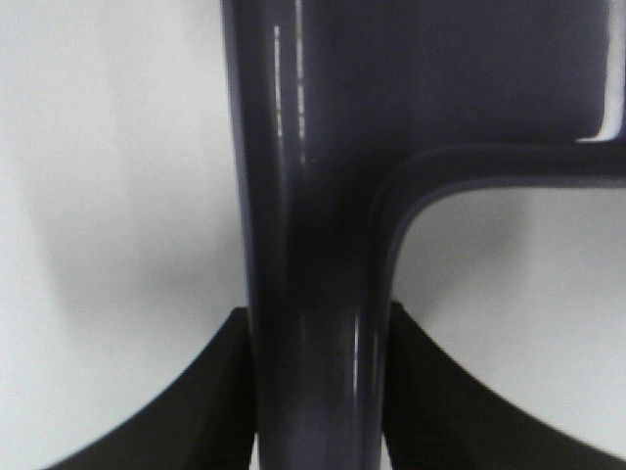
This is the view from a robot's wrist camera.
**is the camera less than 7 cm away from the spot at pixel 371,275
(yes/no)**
No.

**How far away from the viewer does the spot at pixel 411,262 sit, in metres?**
It's roughly 0.122 m from the lens.

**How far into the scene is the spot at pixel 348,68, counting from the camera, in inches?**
The camera is 4.3 in from the spot at pixel 348,68.

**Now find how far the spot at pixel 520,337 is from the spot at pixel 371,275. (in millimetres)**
It's about 42 mm.

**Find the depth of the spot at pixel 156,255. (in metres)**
Around 0.126 m.

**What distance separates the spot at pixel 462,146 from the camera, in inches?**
Estimated at 4.6 in.

